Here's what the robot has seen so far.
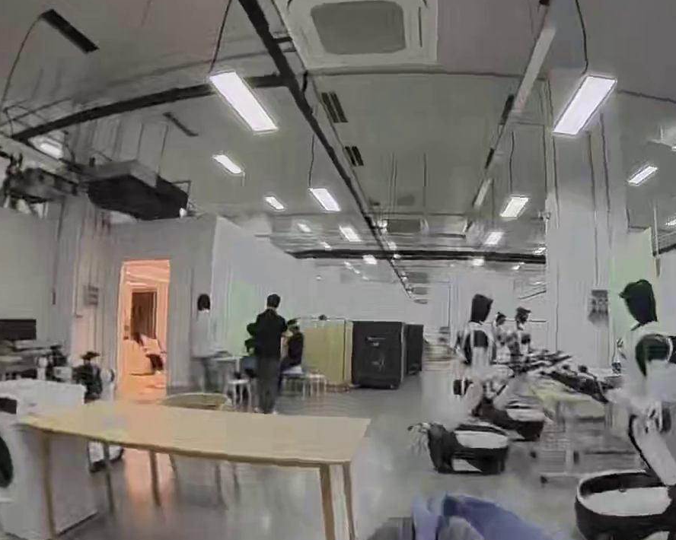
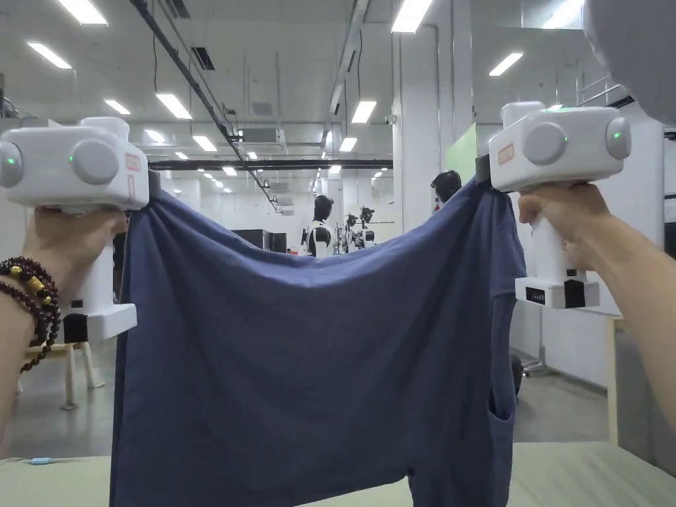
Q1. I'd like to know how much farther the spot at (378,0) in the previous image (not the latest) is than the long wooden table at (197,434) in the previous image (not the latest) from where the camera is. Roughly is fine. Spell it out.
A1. Sixty centimetres

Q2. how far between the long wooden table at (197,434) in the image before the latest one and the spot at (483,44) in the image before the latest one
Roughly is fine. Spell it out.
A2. Five hundred sixty-nine centimetres

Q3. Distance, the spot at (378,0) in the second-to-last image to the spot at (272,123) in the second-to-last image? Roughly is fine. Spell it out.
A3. Two hundred thirty centimetres

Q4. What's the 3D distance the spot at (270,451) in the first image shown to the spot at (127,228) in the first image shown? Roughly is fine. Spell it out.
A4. Six hundred ninety-two centimetres

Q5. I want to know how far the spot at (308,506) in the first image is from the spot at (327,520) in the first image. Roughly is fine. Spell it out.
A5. One hundred thirty-five centimetres

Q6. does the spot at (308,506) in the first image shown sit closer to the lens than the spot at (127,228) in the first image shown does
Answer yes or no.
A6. Yes

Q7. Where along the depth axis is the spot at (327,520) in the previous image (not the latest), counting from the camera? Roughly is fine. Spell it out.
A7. One hundred fifty-six centimetres

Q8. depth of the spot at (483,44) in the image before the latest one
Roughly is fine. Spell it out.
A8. Five hundred twenty-one centimetres

